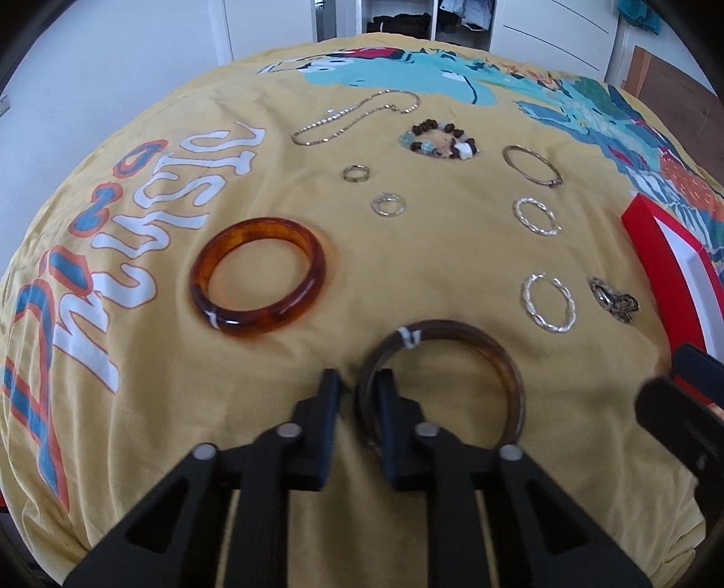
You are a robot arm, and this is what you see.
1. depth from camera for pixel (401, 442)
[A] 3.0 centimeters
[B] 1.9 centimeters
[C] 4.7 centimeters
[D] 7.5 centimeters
D
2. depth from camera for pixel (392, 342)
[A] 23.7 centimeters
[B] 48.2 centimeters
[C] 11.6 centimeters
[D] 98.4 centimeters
C
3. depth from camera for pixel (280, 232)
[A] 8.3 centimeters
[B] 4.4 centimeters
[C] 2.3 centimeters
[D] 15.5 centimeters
D
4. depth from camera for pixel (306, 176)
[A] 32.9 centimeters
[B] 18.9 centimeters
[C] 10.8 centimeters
B
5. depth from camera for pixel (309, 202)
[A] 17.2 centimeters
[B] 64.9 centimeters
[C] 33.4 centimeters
A
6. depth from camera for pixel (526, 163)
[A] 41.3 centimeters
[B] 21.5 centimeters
B
